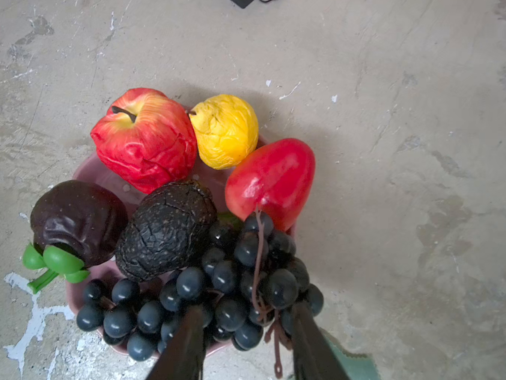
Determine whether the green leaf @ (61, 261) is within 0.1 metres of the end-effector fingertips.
No

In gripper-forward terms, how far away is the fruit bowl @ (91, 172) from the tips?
14.1 centimetres

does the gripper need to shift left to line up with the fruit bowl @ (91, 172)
Yes

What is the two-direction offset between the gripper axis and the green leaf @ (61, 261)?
Left 11.6 centimetres, down 2.7 centimetres

